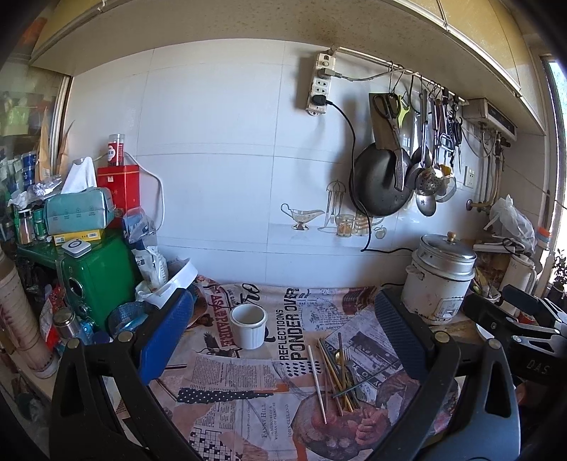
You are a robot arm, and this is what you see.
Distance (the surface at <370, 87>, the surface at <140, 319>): 95 cm
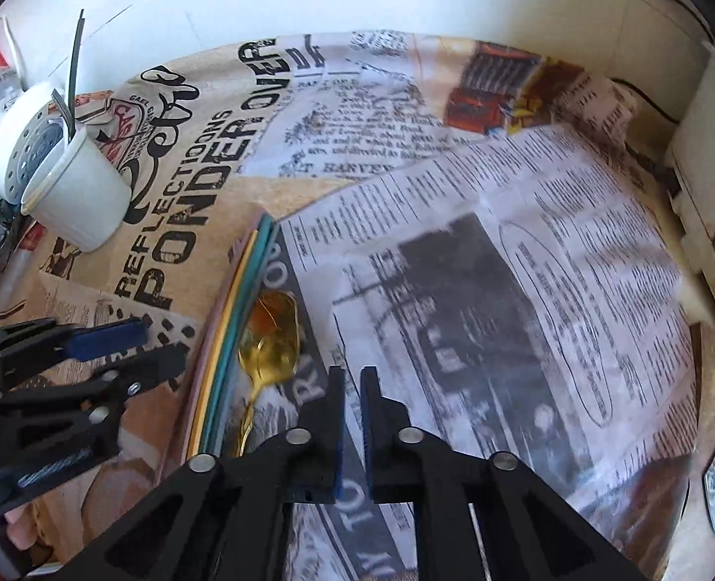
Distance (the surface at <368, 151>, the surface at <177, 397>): 20 cm
